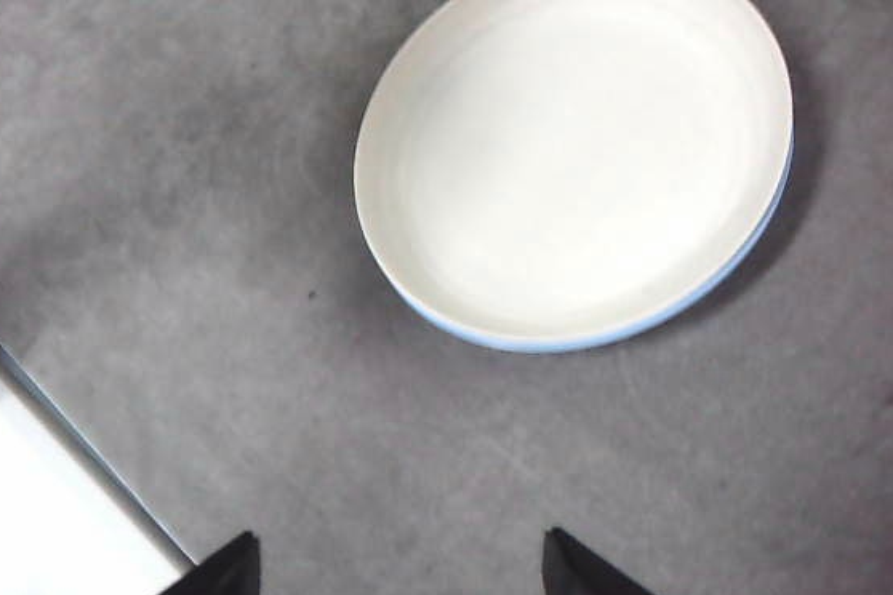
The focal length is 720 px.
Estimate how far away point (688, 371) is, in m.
0.315
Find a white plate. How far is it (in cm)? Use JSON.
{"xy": [572, 163], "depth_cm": 35.9}
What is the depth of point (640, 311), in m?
0.315
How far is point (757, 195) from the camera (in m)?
0.303
